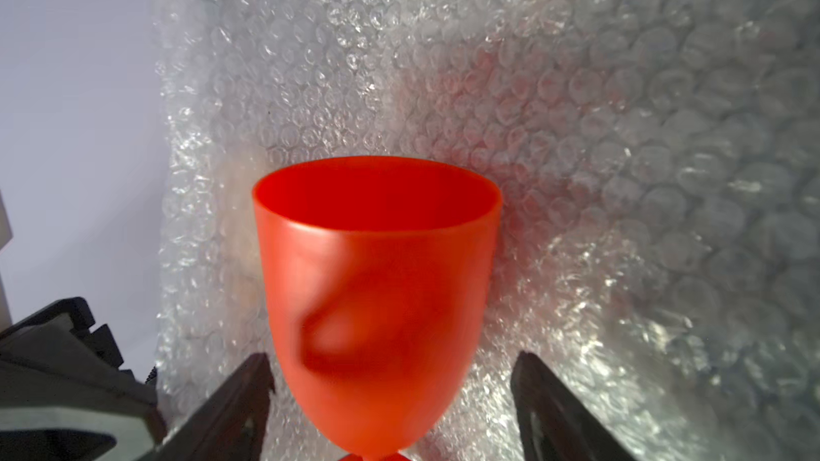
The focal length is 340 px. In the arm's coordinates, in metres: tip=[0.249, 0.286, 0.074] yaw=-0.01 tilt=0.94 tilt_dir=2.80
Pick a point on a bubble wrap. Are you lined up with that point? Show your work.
Bubble wrap: pixel (531, 97)
Where the gripper would land, going straight down: (516, 303)
Gap right in the image ≈ 0.001 m
Gap up in the image ≈ 0.073 m
Image right, in the arm's axes = (cos(yaw), sin(yaw)) = (cos(-0.01), sin(-0.01)) = (1.000, -0.010)
Image up, in the arm's axes = (-sin(yaw), cos(yaw)) = (0.010, 1.000)
Move = gap right × image right + gap up × image up = 0.001 × (1.000, -0.010) + 0.073 × (0.010, 1.000) = (0.002, 0.073) m
Target = tip + move = (0.249, 0.286) + (0.002, 0.073) = (0.251, 0.359) m
Length of the move = √(0.002² + 0.073²) = 0.073 m
Lined up (within 0.02 m)? 0.073 ≥ 0.02, so no
